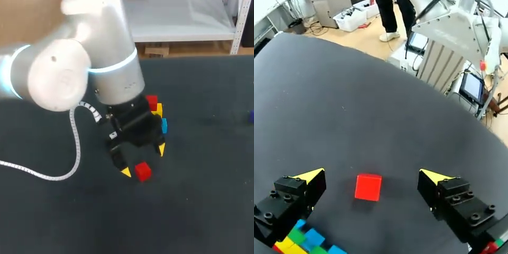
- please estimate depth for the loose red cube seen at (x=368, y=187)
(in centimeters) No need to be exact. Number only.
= 15
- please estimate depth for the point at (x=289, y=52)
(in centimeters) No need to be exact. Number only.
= 26
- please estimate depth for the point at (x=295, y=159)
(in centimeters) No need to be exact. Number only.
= 18
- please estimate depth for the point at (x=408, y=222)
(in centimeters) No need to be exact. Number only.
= 16
